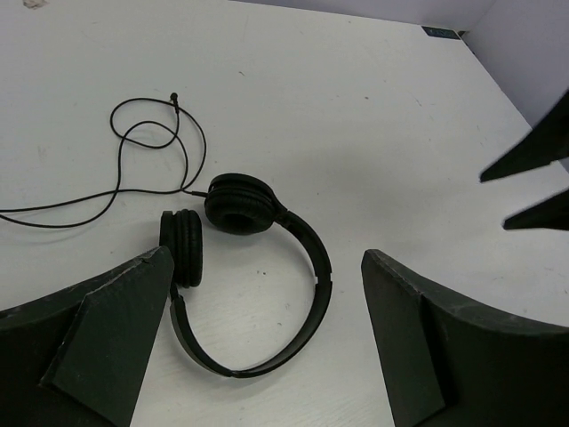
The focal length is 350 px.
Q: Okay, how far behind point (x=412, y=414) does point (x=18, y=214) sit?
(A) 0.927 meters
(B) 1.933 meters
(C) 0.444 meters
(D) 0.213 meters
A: (D)
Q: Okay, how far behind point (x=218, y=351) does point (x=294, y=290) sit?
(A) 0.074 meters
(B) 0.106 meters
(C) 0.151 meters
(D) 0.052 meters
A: (D)
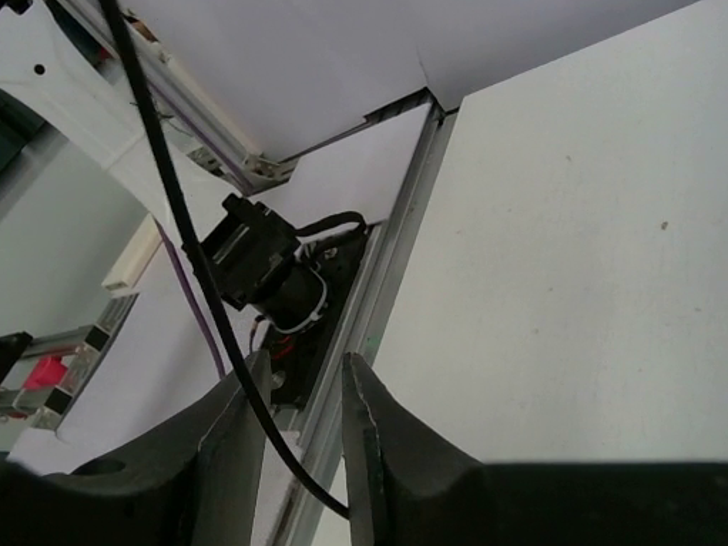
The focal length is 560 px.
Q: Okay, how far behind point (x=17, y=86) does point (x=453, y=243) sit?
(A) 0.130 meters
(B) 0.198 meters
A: (A)
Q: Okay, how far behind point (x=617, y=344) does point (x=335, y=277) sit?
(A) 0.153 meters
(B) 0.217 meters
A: (B)
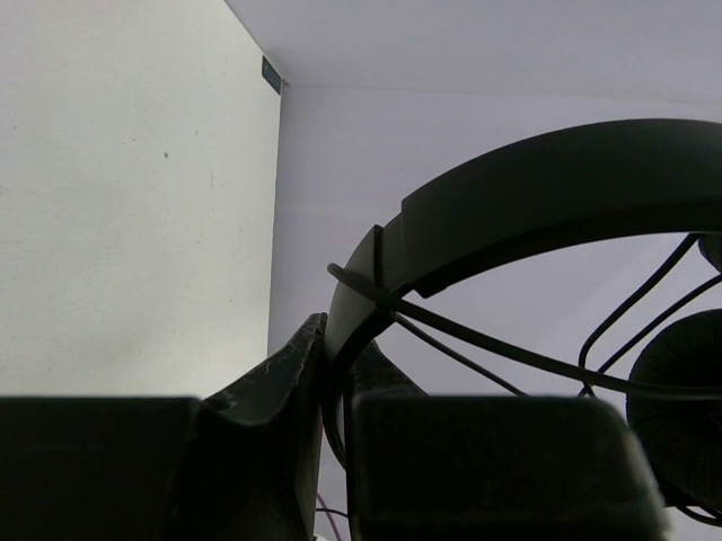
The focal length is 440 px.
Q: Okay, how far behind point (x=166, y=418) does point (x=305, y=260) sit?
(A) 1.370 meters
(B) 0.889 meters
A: (B)
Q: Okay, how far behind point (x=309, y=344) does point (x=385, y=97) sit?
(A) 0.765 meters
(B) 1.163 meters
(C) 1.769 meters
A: (A)
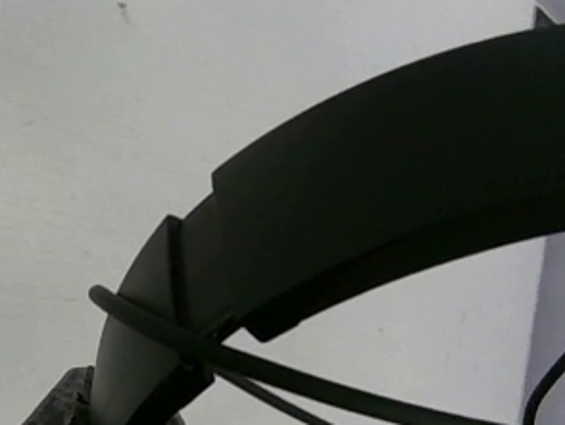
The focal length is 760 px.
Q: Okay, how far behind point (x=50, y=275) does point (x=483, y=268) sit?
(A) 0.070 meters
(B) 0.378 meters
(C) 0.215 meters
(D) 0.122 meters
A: (B)
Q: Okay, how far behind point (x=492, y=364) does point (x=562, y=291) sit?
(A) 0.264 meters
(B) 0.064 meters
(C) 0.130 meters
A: (C)
